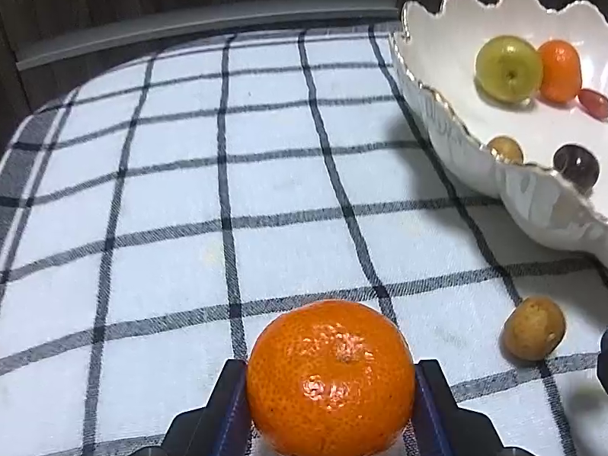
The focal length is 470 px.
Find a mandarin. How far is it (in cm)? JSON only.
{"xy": [329, 368], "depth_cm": 10.6}
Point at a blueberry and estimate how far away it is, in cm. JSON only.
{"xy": [574, 162], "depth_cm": 22.8}
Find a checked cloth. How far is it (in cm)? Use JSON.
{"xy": [211, 186], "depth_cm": 24.3}
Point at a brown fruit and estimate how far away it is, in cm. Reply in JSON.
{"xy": [532, 331], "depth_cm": 16.6}
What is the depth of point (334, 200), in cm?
23.9
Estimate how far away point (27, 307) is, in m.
0.184
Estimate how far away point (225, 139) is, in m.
0.272
